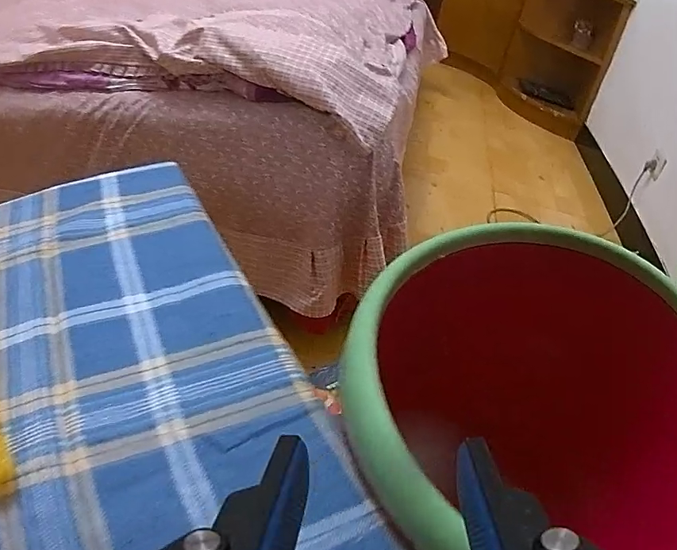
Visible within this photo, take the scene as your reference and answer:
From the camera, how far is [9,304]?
0.235m

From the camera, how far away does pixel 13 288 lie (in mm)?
244

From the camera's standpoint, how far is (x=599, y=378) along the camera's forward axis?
0.325 metres

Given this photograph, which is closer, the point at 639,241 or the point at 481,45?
the point at 639,241

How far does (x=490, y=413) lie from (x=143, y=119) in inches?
26.51

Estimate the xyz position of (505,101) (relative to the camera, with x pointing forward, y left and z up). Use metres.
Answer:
(2.390, -0.863, 0.948)

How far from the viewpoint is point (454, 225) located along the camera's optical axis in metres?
1.389

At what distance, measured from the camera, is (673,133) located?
50.33 inches

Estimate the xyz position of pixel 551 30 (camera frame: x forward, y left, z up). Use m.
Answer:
(2.126, -1.050, 1.297)

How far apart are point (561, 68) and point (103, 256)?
2568mm

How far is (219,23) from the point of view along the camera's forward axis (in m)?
0.708

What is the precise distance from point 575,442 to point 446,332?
0.164m

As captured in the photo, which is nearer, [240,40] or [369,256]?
[240,40]

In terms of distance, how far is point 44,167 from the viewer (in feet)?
2.580

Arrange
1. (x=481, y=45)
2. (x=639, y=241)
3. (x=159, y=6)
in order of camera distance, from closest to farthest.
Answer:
(x=159, y=6) → (x=639, y=241) → (x=481, y=45)

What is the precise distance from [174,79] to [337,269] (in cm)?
42.3

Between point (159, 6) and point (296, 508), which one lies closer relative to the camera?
point (296, 508)

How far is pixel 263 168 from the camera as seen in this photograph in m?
0.736

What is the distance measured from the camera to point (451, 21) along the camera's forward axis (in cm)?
257.9

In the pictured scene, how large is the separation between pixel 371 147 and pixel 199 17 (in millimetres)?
557

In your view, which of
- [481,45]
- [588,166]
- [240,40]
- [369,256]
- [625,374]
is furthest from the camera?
[481,45]

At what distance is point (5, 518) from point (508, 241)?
315 millimetres

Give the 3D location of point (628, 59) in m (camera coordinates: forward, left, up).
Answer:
(1.689, -1.206, 0.973)
